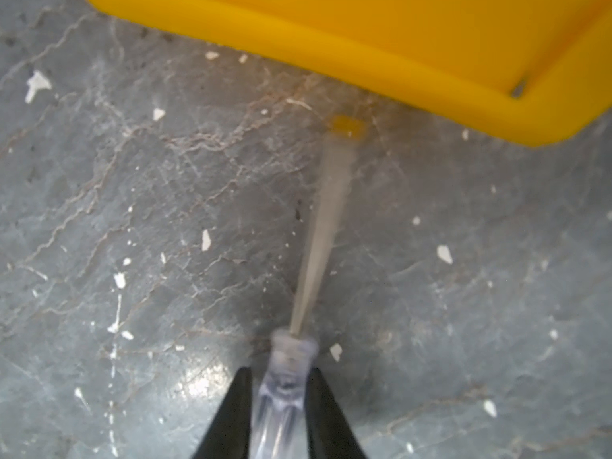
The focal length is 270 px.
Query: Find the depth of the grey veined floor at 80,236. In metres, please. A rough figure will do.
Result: Close to 0.09 m.
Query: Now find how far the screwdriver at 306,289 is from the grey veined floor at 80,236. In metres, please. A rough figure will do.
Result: I get 0.09 m.
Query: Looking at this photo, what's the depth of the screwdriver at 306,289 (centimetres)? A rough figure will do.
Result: That's 10 cm.
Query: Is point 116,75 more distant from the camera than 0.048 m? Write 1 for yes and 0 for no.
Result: 1
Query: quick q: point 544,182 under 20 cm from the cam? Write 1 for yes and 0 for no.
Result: 1
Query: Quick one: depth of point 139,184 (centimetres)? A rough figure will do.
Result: Its depth is about 9 cm.
